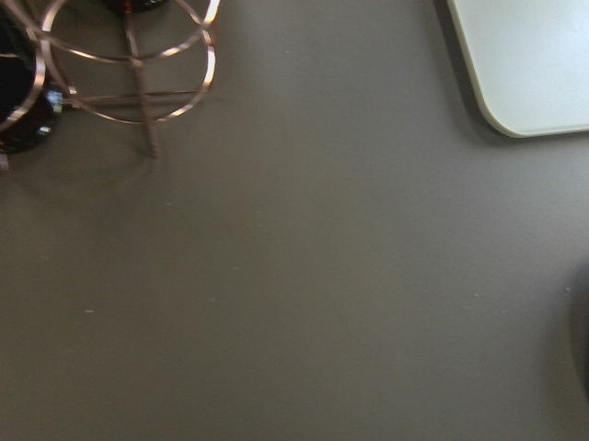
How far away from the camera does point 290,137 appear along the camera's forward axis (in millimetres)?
315

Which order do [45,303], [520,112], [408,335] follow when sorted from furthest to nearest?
[520,112] → [408,335] → [45,303]

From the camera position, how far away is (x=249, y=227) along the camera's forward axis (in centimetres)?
29.3

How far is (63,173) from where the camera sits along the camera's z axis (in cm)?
26.8

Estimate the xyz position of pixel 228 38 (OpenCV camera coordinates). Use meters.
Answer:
(-0.049, -0.138, 0.319)

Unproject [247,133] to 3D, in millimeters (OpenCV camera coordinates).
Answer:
(-34, -64, 306)

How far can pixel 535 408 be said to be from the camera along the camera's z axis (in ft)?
1.063

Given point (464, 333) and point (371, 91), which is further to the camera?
point (371, 91)

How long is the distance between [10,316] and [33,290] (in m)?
0.018

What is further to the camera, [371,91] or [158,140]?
[371,91]

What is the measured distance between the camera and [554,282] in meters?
0.351

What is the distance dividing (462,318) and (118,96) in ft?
0.958

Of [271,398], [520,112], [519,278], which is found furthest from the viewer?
[520,112]

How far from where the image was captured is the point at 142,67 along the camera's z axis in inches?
11.55

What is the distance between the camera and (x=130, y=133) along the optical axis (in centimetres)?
28.4

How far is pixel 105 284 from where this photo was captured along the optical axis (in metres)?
0.260

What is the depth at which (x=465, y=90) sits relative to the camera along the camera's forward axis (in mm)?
369

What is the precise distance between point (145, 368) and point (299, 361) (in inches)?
3.80

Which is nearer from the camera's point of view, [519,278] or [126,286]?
[126,286]

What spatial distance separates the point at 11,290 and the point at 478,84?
1.243ft

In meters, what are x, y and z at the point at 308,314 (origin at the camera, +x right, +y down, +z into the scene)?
(0.009, 0.062, 0.291)

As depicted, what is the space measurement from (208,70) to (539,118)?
11.38 inches
